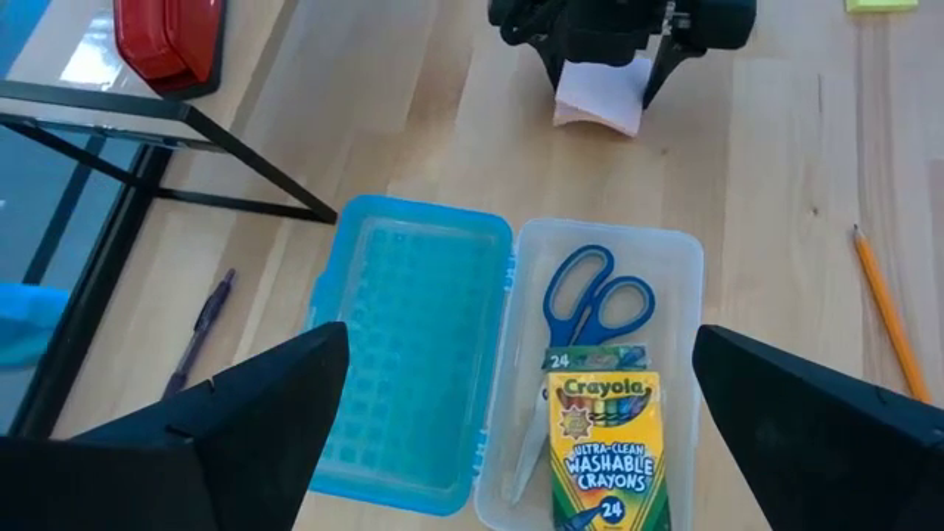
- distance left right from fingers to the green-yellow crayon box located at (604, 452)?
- right by 7.0 centimetres
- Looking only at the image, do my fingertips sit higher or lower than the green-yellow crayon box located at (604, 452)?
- higher
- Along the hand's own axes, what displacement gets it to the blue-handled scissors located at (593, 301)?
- right by 7.8 centimetres / down by 9.0 centimetres / forward by 23.4 centimetres
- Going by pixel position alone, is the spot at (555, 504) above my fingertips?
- no
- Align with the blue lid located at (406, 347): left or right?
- left
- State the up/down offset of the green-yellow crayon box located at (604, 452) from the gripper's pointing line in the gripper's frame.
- down by 15.4 centimetres
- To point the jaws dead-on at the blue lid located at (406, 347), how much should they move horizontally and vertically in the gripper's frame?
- left by 6.5 centimetres / down by 12.9 centimetres
